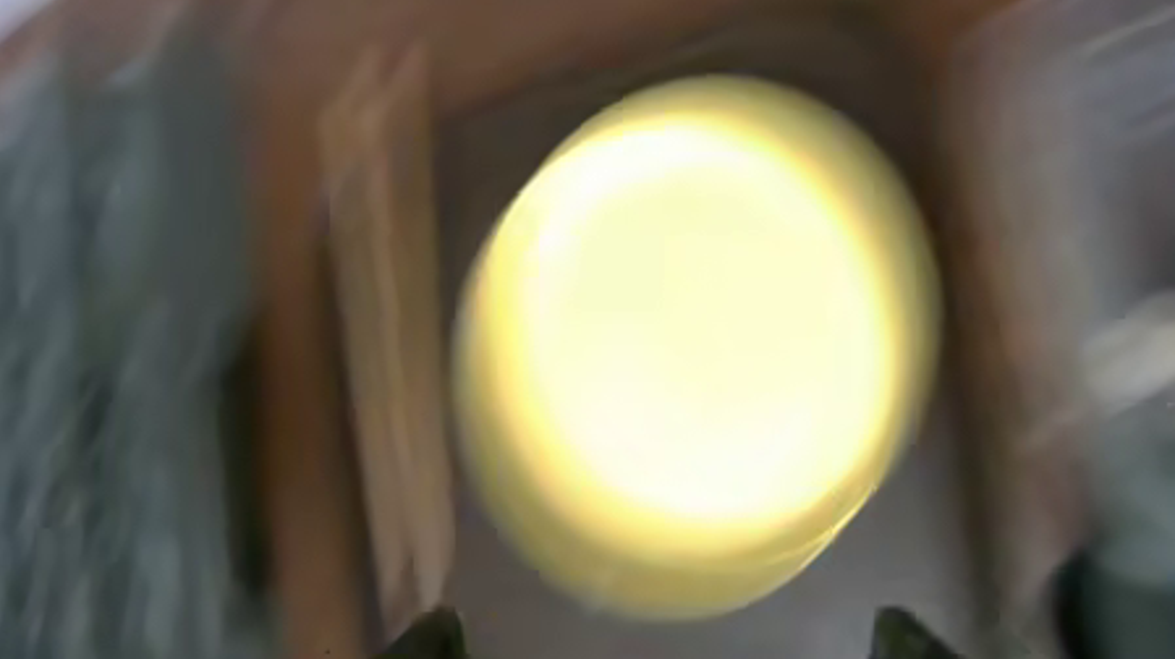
Q1. Set the gripper width for the yellow plate: how wide is it? Roughly is fine.
A1. approximately 183 mm

Q2. Estimate depth: the yellow plate. Roughly is fine.
A2. approximately 334 mm

